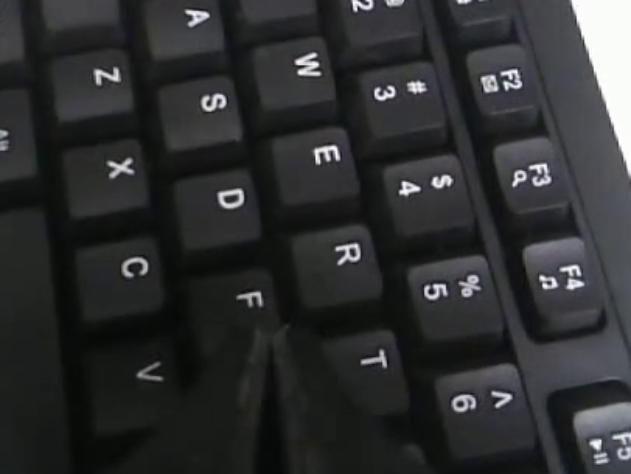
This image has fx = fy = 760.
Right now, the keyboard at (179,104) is six centimetres from the gripper tips.
